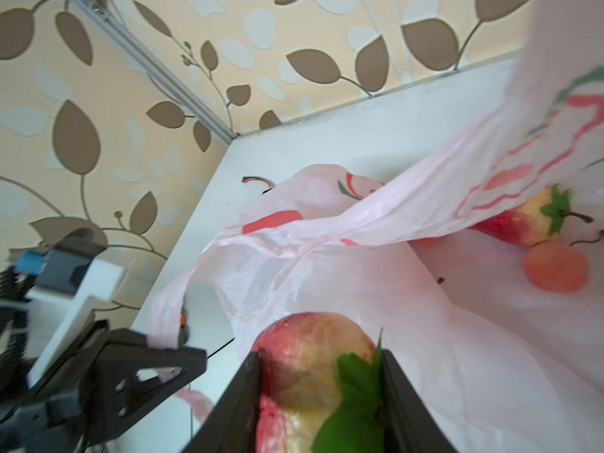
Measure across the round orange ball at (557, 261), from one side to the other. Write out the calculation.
True size ≈ 4.1 cm
Opposite edges: (550, 291), (562, 243)
Size in the image = √((562 − 550)² + (291 − 243)²) = 49 px
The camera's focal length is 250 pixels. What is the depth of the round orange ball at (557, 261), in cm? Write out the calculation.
Distance = focal length × true size ÷ size in the image = 250 × 4.1 ÷ 49 = 20.9 cm
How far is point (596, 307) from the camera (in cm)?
19.8
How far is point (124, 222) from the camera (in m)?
0.66
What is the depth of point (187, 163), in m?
0.77
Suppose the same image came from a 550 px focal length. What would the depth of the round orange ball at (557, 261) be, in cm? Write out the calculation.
Distance = focal length × true size ÷ size in the image = 550 × 4.1 ÷ 49 = 46.0 cm
